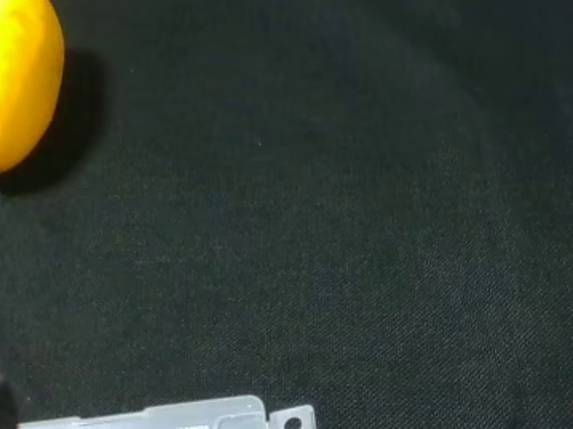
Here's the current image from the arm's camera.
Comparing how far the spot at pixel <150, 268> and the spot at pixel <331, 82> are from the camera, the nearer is the spot at pixel <150, 268>.
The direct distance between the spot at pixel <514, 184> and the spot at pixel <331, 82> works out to 12.7 cm.
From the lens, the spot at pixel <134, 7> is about 61.8 cm away.
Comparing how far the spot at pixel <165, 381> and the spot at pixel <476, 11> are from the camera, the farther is the spot at pixel <476, 11>.
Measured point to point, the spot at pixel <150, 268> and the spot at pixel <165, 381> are 6.5 cm apart.
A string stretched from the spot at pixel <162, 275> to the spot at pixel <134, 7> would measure 21.6 cm.
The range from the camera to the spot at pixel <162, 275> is 47.7 cm.
